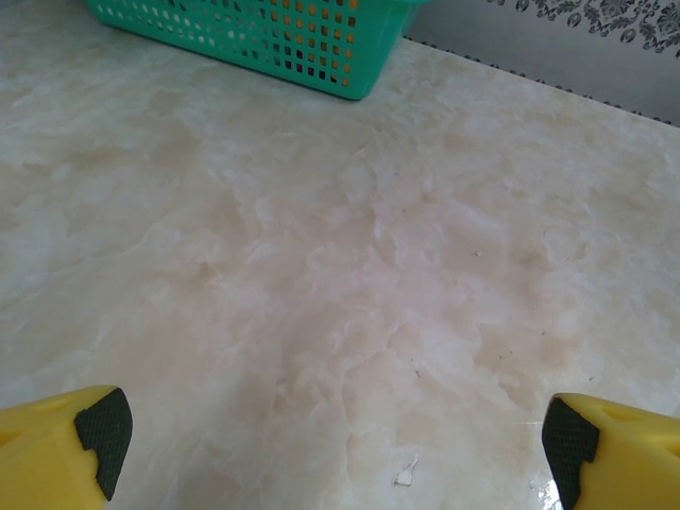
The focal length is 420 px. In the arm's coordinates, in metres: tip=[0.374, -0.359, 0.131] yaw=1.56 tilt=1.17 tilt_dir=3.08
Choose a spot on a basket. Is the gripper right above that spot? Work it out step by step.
Basket: pixel (266, 43)
Going straight down, the gripper lands at: (300, 508)
Gap right in the picture ~ -0.054 m
Gap up in the picture ~ 0.337 m
Picture right, in the arm's axes = (cos(yaw), sin(yaw)) = (cos(1.56), sin(1.56)) = (0.011, 1.000)
Picture up, in the arm's axes = (-sin(yaw), cos(yaw)) = (-1.000, 0.011)
Move = gap right * picture right + gap up * picture up = -0.054 * (0.011, 1.000) + 0.337 * (-1.000, 0.011) = (-0.338, -0.050) m
Target = tip + move = (0.374, -0.359) + (-0.338, -0.050) = (0.036, -0.409) m
Length of the move = sqrt((-0.338)**2 + (-0.050)**2) = 0.342 m
Lined up (within 0.02 m)? 0.342 >= 0.02, so no
